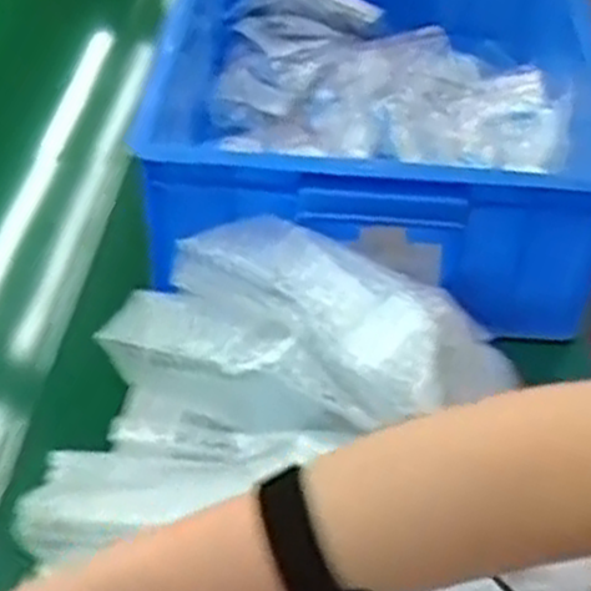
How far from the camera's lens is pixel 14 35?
5.098 feet

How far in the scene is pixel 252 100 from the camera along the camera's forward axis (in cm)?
93.4

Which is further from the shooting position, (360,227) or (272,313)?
(360,227)

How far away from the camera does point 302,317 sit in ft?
1.926

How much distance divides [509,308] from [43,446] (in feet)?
1.151

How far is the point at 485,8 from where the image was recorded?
0.971m

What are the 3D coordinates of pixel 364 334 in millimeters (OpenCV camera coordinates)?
(39, 22, 564)

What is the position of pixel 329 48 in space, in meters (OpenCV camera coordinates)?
(0.033, -0.239, 0.950)

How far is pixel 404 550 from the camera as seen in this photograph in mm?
378

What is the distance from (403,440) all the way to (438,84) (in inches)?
21.77

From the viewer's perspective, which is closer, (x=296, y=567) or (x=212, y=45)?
(x=296, y=567)

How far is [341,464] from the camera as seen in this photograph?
38.0cm

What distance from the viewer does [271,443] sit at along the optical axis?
0.569 meters

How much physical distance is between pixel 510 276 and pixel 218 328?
227 millimetres

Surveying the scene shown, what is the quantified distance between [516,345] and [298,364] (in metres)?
0.255

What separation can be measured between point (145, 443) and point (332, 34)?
0.504m

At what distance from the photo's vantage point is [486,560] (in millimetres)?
380

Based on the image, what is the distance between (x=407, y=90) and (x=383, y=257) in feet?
0.669

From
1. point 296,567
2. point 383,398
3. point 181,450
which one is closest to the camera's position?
point 296,567

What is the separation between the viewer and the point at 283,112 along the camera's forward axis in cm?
91.4

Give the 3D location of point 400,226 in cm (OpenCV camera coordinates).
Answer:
(7.3, -4.8, 68.2)

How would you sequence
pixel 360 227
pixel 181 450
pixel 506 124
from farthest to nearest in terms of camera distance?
pixel 506 124 → pixel 360 227 → pixel 181 450

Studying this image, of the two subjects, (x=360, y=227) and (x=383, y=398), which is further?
(x=360, y=227)
